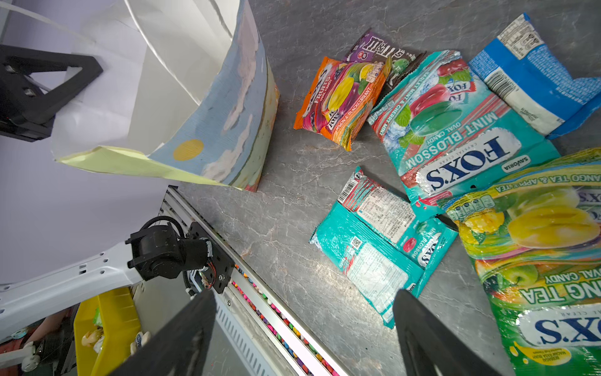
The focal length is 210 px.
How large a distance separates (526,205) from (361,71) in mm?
233

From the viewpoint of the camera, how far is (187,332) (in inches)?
3.00

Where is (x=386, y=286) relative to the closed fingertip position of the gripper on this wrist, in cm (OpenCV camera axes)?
(9.9, 6.3, 15.3)

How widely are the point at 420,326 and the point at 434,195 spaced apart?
0.210m

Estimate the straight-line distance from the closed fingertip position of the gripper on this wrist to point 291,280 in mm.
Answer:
280

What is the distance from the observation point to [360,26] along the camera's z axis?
37.3 cm

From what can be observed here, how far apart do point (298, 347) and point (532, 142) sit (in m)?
0.380

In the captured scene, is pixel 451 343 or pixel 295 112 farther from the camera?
pixel 295 112

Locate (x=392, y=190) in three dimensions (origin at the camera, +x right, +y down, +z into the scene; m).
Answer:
(0.124, 0.009, 0.289)

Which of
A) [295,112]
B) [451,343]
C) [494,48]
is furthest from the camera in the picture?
[295,112]

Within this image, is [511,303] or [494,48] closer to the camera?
[511,303]

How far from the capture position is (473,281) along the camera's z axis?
22.5 cm

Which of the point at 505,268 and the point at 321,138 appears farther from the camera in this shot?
the point at 321,138

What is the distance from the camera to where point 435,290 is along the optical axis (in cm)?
24.2

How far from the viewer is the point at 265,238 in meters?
0.406

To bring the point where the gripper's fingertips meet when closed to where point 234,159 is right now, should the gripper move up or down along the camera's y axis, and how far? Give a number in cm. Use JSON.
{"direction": "up", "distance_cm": 8.1}

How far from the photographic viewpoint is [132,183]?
0.612m

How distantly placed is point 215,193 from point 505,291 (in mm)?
530

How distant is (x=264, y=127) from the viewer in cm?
34.2

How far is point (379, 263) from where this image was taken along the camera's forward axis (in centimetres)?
25.2

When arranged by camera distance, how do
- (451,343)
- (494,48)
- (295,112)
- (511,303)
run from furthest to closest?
(295,112)
(494,48)
(511,303)
(451,343)

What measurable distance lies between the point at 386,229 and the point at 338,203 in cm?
7.1

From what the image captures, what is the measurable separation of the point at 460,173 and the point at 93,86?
0.409 meters

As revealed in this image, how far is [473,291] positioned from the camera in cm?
22.3

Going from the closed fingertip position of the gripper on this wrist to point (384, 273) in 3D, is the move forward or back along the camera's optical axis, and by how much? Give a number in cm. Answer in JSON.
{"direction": "forward", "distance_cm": 15.4}

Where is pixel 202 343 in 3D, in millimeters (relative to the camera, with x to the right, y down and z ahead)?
(-41, 61, 86)

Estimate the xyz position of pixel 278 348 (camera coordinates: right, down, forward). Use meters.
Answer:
(-0.038, 0.255, 0.347)
